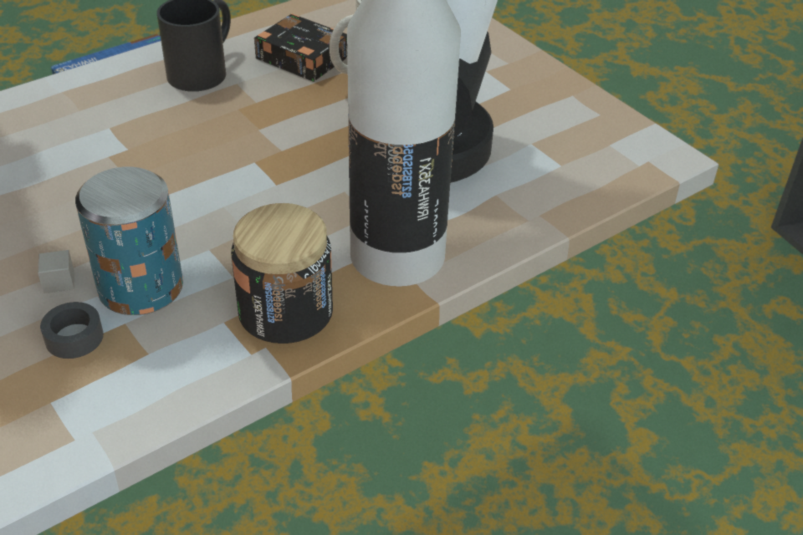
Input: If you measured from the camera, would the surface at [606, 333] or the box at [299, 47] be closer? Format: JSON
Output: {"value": "box at [299, 47]"}
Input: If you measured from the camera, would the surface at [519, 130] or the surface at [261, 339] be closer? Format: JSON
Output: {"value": "surface at [261, 339]"}
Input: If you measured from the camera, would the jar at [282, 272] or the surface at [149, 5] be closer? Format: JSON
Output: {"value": "jar at [282, 272]"}
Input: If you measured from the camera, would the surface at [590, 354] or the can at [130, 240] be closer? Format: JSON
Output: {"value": "can at [130, 240]"}
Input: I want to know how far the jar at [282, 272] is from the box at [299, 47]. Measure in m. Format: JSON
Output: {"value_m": 0.44}
